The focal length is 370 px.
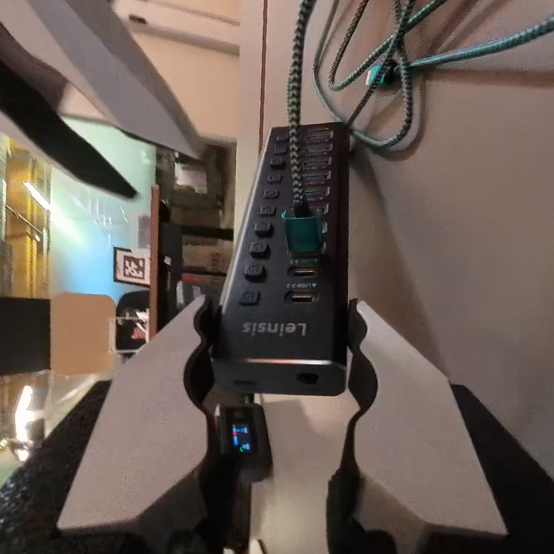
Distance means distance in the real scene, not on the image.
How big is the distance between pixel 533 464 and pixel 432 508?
24mm

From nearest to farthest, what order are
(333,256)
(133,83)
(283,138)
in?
(133,83) → (333,256) → (283,138)

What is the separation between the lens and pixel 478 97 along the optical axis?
14.8 centimetres

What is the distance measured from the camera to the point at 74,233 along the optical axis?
3.657 m

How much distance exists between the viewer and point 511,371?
116mm

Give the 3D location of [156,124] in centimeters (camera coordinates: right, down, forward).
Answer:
(-3.6, -4.4, 12.1)

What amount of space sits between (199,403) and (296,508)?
23.4cm

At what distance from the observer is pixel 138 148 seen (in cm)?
397.0

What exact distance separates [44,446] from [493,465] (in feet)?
0.291

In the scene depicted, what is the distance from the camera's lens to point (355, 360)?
103 mm

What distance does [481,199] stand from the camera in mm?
140

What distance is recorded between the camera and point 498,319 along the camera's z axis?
12.4 cm

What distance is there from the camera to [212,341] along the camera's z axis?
0.129 meters

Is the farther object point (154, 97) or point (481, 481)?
point (154, 97)

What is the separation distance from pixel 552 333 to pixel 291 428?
0.775ft

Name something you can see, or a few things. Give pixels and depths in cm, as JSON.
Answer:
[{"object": "table", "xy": [553, 279], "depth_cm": 10.9}]

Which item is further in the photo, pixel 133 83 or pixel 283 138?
pixel 283 138

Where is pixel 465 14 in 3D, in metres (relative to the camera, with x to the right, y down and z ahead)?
(0.072, -0.098, 0.161)
